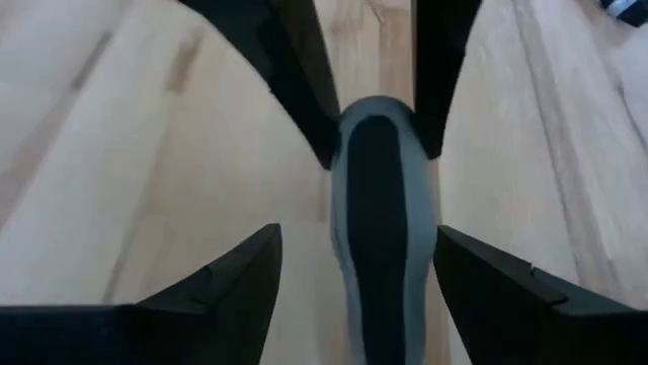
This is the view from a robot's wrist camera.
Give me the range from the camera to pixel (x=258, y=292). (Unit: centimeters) 8.0 centimeters
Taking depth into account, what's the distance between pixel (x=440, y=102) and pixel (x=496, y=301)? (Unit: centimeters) 4.8 centimeters
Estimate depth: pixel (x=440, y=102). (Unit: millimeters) 80 millimeters
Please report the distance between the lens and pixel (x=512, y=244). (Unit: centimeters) 15.9 centimeters
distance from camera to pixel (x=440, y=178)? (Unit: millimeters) 169 millimeters
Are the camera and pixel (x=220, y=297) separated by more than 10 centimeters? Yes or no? no
